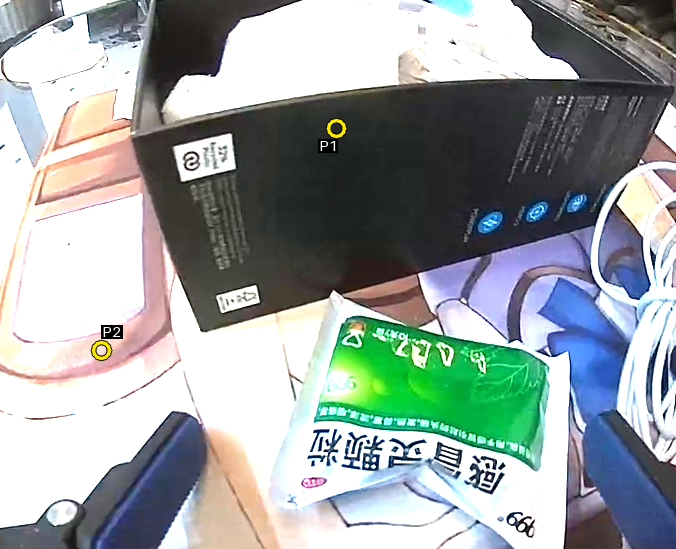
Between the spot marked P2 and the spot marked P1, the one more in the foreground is the spot marked P1.
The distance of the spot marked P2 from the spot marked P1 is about 10.5 centimetres.
